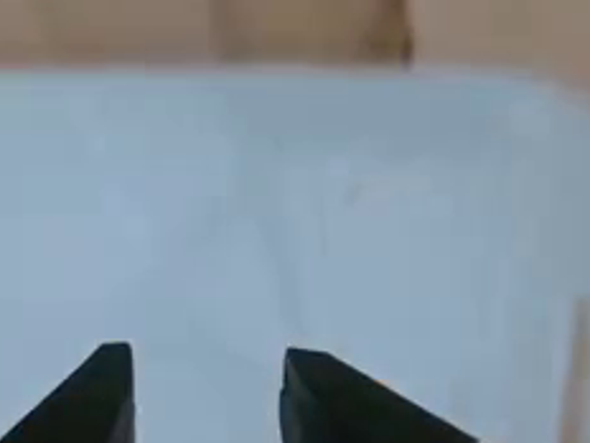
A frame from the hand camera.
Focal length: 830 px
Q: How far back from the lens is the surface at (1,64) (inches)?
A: The surface at (1,64) sits about 8.5 inches away.
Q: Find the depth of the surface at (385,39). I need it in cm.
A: Roughly 20.2 centimetres from the viewpoint.
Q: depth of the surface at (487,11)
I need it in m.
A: Around 0.197 metres.
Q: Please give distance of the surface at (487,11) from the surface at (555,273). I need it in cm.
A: Approximately 6.4 centimetres.
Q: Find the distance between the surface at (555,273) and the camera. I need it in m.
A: I'd estimate 0.210 metres.
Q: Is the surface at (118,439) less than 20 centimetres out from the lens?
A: yes
